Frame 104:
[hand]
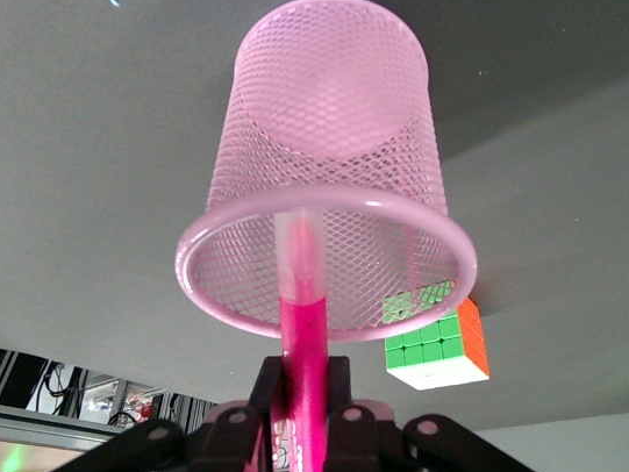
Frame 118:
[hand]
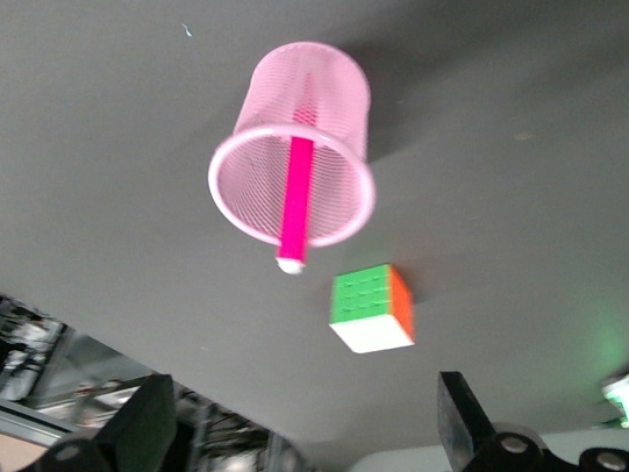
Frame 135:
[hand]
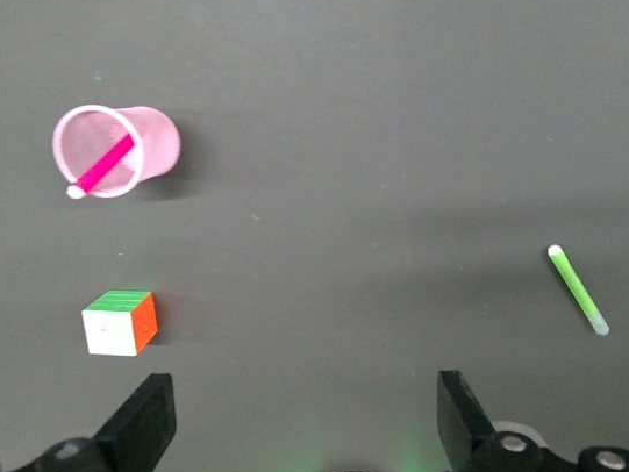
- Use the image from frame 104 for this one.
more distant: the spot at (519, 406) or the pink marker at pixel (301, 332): the spot at (519, 406)
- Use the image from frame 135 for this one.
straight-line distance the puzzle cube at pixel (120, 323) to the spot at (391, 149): 38.2 cm
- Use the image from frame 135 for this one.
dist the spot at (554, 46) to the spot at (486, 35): 7.1 cm
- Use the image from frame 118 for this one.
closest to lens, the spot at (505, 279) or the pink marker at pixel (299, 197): the pink marker at pixel (299, 197)
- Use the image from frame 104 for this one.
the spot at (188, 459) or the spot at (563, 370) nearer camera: the spot at (188, 459)
